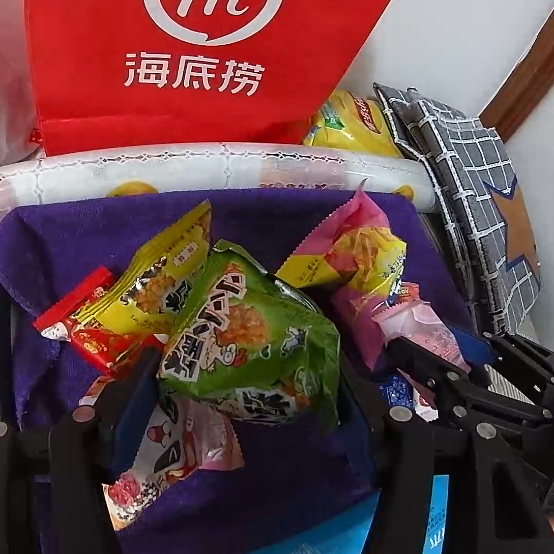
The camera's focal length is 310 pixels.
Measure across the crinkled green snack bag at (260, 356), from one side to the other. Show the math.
True span ≈ 5.3 cm
Opposite edges: (239, 420), (285, 282)
Span in the image = sqrt((285 - 239)^2 + (420 - 282)^2) = 145 px
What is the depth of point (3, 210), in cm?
15.0
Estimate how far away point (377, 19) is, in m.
0.149
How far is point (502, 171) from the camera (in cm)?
33.7
